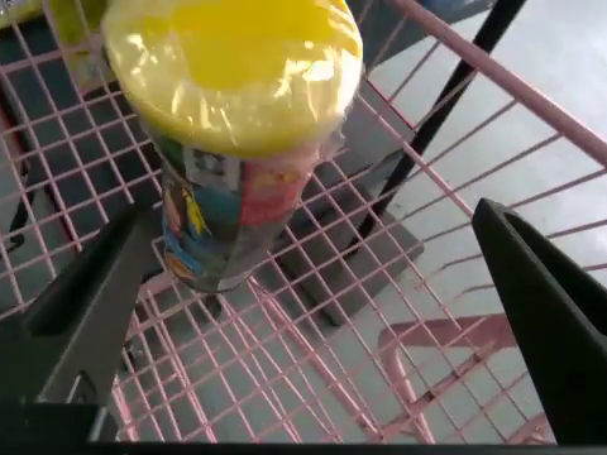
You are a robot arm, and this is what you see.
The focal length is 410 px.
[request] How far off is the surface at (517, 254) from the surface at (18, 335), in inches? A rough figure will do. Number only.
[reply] 4
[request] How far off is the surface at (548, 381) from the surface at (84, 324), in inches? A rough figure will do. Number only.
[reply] 4
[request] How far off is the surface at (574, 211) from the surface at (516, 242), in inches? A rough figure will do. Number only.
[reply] 50
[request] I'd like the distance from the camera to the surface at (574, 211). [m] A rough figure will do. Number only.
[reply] 1.17
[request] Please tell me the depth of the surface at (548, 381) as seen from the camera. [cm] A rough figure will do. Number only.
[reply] 9
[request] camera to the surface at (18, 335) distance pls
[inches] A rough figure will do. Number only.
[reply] 3
